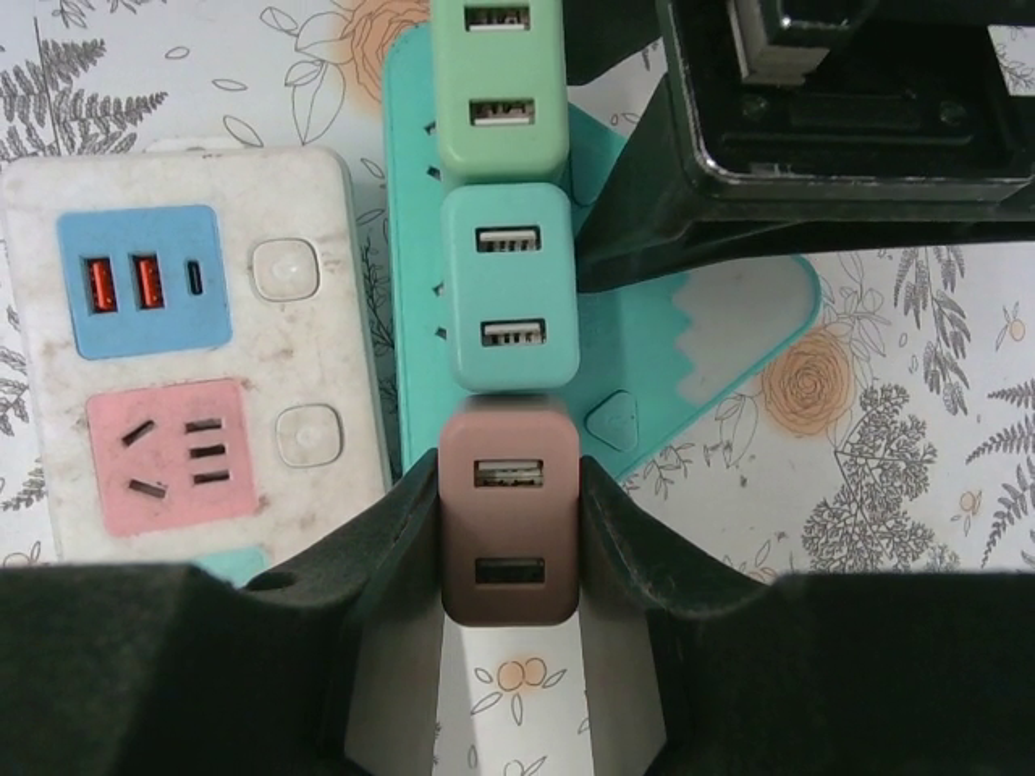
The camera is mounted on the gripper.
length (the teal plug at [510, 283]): 3.8 centimeters
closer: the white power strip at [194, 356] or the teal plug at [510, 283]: The teal plug
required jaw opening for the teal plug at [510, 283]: 2.4 centimeters
